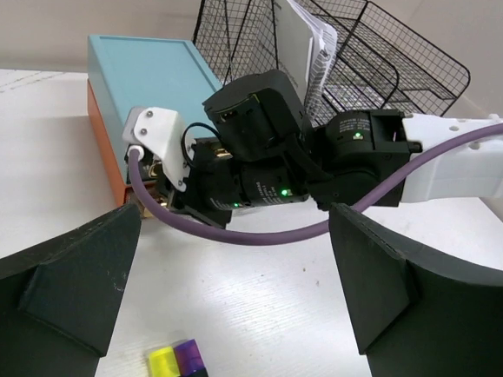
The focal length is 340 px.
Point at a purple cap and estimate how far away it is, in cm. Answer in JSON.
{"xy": [188, 360], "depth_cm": 36.2}
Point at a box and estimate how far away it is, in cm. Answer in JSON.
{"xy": [133, 72], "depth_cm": 45.8}
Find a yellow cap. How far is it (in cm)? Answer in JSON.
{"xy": [162, 360], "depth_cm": 35.4}
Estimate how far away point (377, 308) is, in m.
0.094
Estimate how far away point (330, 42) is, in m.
0.502
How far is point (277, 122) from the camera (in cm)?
26.4
